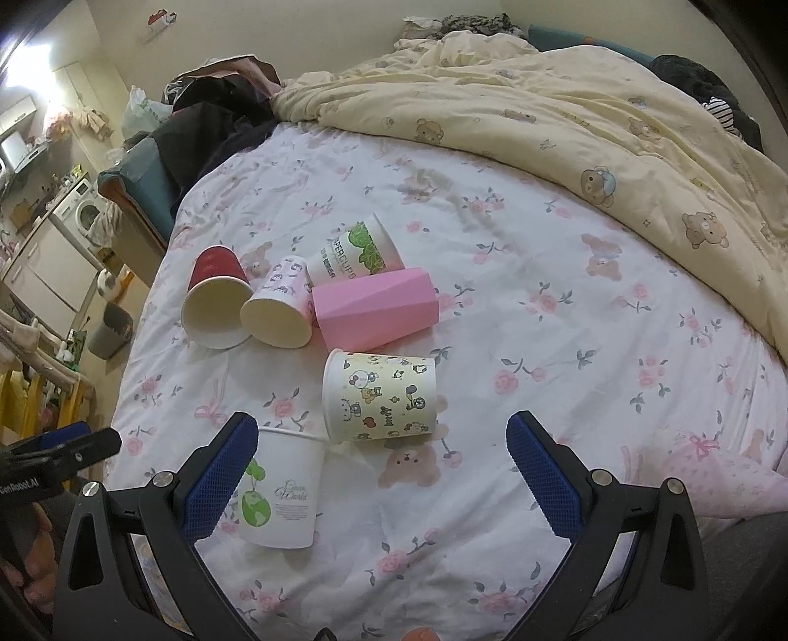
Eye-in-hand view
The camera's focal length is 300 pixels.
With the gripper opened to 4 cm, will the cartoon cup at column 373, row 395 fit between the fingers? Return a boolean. False
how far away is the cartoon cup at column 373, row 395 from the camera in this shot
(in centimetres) 19 cm.
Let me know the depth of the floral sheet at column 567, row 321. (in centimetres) 24 cm.
